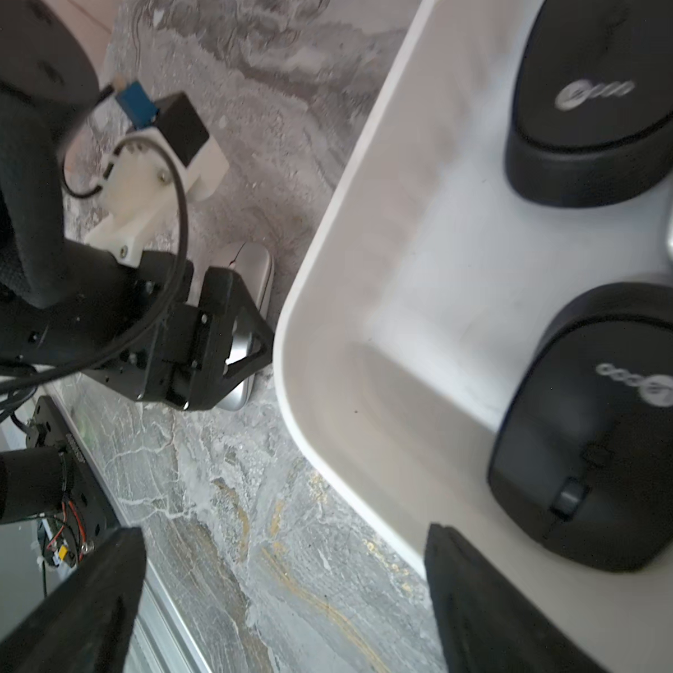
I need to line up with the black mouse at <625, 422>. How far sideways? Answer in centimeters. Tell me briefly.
Probably 11.3 centimetres right.

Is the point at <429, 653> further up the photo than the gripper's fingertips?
No.

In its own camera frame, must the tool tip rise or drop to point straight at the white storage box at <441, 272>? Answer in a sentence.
Camera frame says up.

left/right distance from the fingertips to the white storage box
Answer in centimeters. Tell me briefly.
For the white storage box: 7.6 centimetres right.

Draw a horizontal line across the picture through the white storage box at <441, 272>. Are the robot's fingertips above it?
No.

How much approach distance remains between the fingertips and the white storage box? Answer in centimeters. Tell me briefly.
Roughly 12.0 centimetres ahead of the tips.

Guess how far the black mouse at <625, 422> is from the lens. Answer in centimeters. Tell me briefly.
Roughly 12.6 centimetres.

